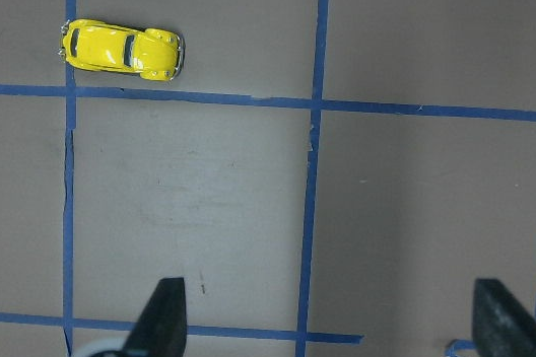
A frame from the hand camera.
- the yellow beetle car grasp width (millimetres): 40
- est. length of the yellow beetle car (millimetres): 112
